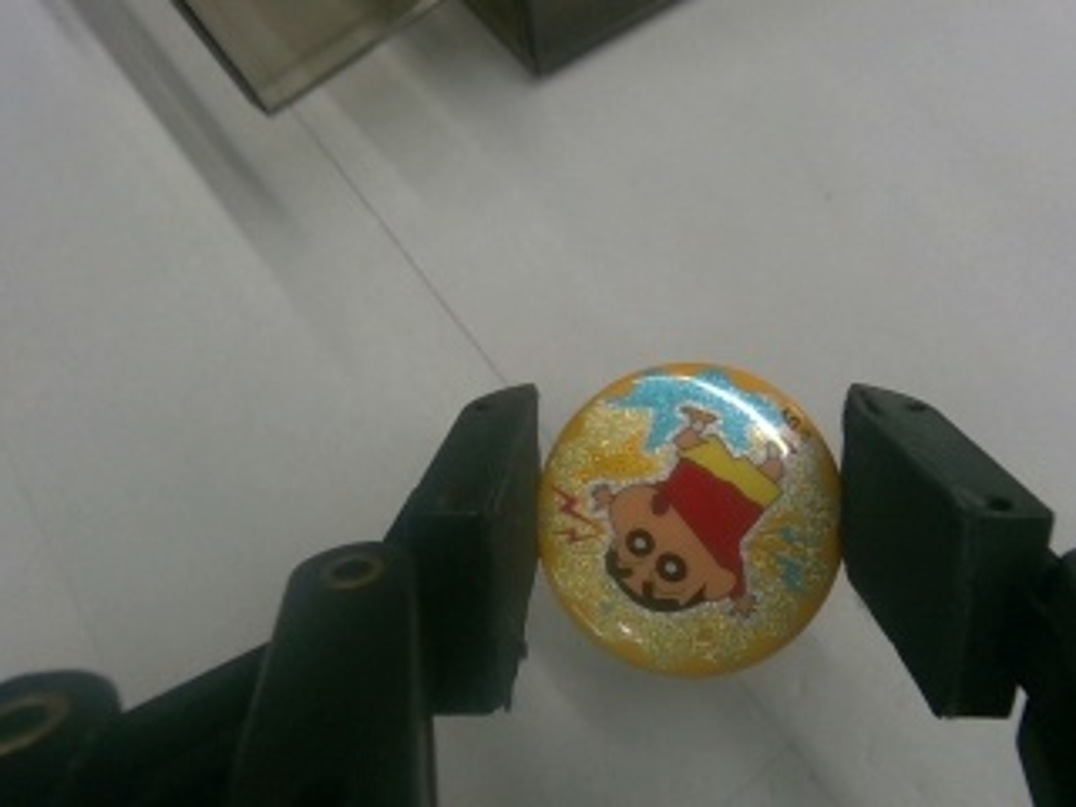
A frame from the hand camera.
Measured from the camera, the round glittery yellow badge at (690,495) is 3.3 inches away.
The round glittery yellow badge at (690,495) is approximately 1.4 inches in width.
